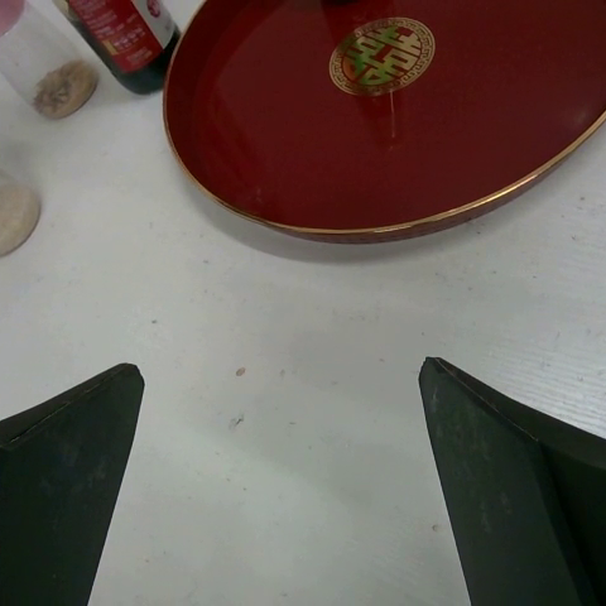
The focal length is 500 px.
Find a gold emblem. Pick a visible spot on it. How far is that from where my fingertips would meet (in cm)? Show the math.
Where the fingertips would meet: at (279, 371), depth ≈ 14.9 cm
Gold emblem: at (383, 54), depth ≈ 32.6 cm
Forward = object depth − fingertip depth = 32.6 − 14.9 = 17.7 cm
Right of the fingertips ≈ 6.2 cm
Down from the fingertips ≈ -18.6 cm
Straight-line distance = √(forward² + right² + down²) = √(17.7² + 6.2² + (-18.6)²) = 26.4 cm
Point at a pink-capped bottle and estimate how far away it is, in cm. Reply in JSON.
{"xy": [32, 57], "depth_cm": 37.9}
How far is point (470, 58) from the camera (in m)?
0.30
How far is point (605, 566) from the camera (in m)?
0.06
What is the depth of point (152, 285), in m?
0.32
